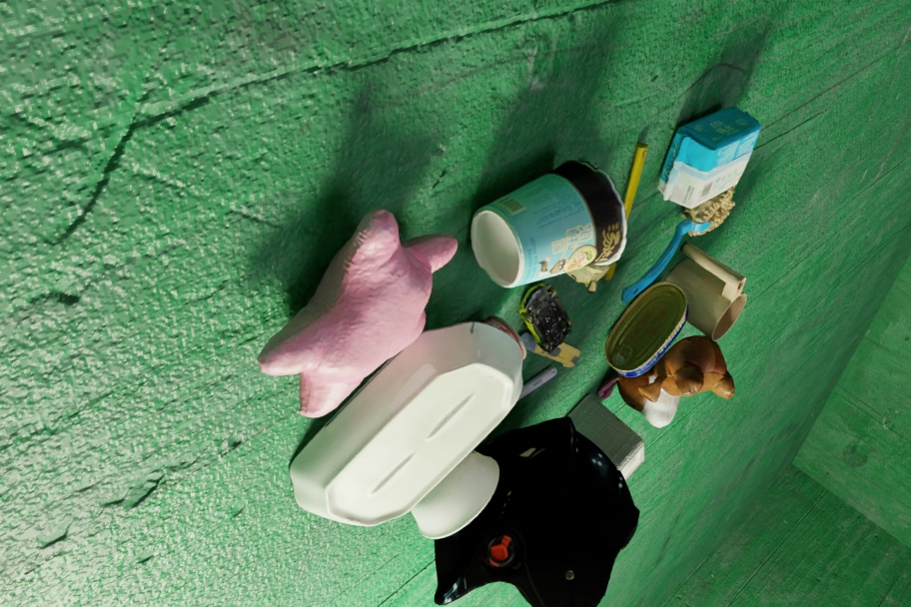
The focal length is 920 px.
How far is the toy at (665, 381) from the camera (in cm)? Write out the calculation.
Edge pixels: (625, 403), (725, 360)
Actual size ~ 16.3 cm
Size in the image = sqrt((725 - 625)**2 + (403 - 360)**2) = 109 px
Distance = focal length * actual size / size in the image = 920 * 16.3 / 109 = 137.6 cm
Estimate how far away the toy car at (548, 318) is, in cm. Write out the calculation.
Edge pixels: (528, 285), (559, 345)
Actual size ~ 7.8 cm
Size in the image = sqrt((559 - 528)**2 + (345 - 285)**2) = 68 px
Distance = focal length * actual size / size in the image = 920 * 7.8 / 68 = 105.5 cm
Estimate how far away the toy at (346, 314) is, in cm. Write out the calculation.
Edge pixels: (441, 235), (301, 415)
Actual size ~ 18.7 cm
Size in the image = sqrt((441 - 301)**2 + (415 - 235)**2) = 228 px
Distance = focal length * actual size / size in the image = 920 * 18.7 / 228 = 75.5 cm
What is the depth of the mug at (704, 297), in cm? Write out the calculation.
Edge pixels: (670, 271), (739, 315)
Actual size ~ 12.1 cm
Size in the image = sqrt((739 - 670)**2 + (315 - 271)**2) = 82 px
Distance = focal length * actual size / size in the image = 920 * 12.1 / 82 = 135.8 cm
